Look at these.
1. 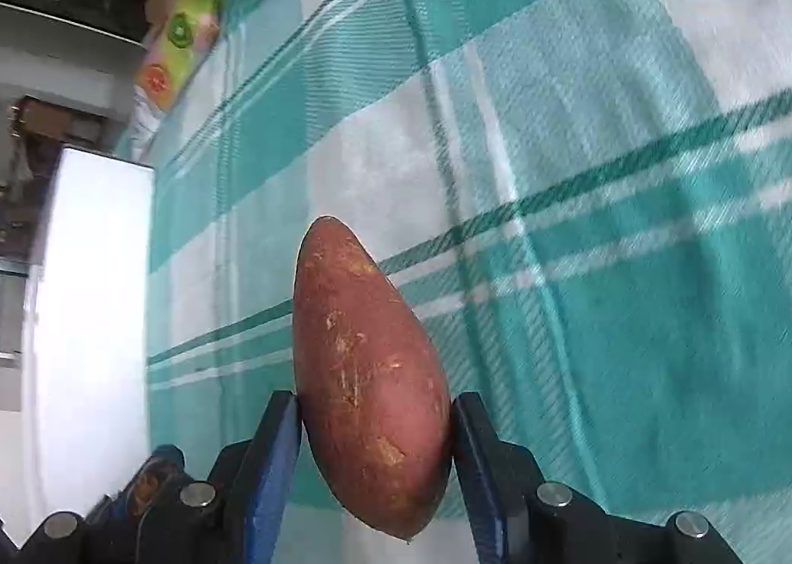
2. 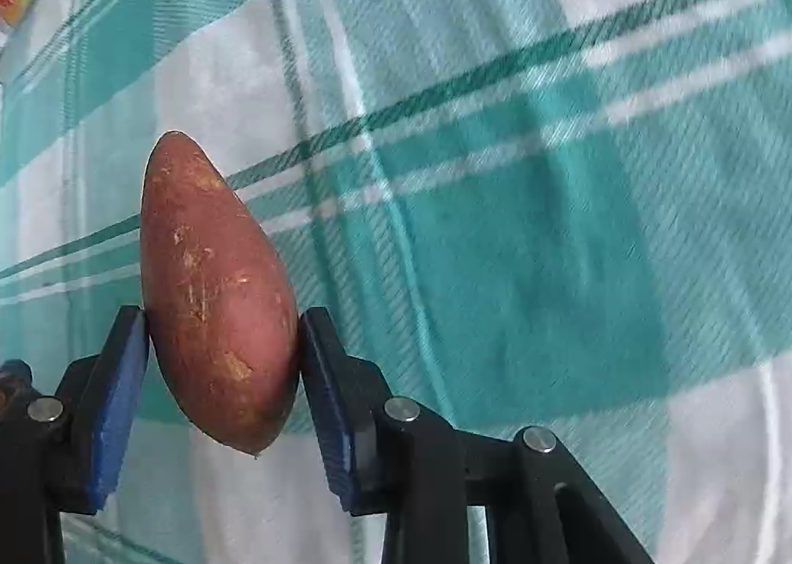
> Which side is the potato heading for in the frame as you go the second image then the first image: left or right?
right
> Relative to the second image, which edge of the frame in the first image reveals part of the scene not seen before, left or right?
left
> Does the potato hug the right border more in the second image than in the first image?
no
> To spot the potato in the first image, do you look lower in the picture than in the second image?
yes
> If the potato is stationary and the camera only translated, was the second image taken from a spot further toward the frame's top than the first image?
no
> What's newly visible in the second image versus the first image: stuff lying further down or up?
down
